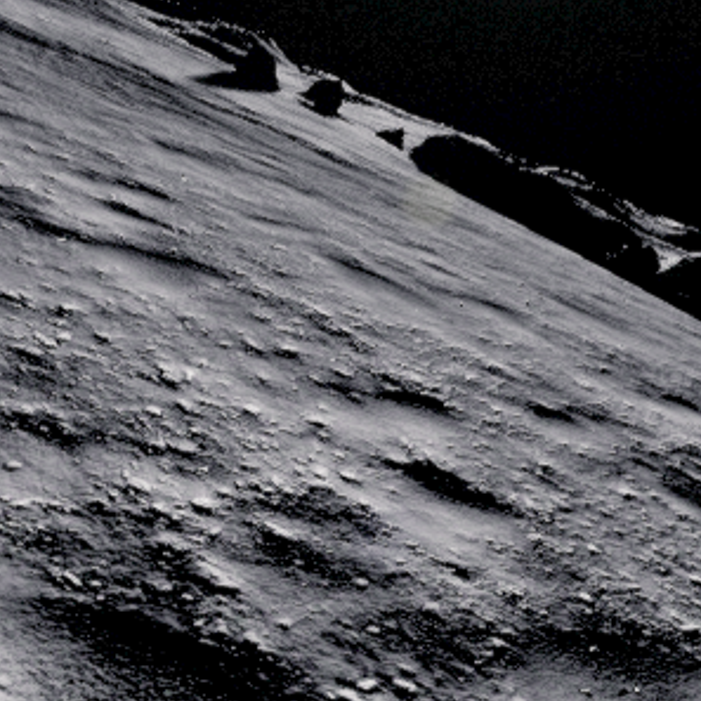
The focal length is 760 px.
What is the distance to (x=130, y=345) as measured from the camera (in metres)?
4.11

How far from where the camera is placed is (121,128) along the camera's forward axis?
1038 cm

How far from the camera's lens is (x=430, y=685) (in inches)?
96.7

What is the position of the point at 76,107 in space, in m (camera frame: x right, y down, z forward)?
(-3.69, -3.33, 10.66)

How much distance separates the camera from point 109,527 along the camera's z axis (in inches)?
104

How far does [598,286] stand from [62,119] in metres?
9.31

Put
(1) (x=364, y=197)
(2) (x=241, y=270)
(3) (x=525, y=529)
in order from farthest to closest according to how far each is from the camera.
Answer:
(1) (x=364, y=197)
(2) (x=241, y=270)
(3) (x=525, y=529)

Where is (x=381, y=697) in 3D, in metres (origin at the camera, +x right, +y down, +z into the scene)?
(0.10, 1.07, 2.33)

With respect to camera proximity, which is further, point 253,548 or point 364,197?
point 364,197

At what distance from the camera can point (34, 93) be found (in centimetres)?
1047

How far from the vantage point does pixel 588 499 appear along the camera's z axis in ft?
14.3

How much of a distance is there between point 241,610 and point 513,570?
1.36 meters

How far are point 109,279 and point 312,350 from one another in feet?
4.44

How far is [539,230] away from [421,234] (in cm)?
1542

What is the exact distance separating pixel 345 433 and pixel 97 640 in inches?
79.3

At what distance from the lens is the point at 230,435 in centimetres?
357

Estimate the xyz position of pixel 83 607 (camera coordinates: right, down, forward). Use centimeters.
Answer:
(-76, 75, 227)

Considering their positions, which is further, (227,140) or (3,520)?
(227,140)

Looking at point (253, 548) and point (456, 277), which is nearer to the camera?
point (253, 548)

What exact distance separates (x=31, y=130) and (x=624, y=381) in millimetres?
6707

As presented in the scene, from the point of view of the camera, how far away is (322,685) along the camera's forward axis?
2.30m

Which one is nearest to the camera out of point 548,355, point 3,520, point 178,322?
point 3,520

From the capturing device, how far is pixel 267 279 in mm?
6208
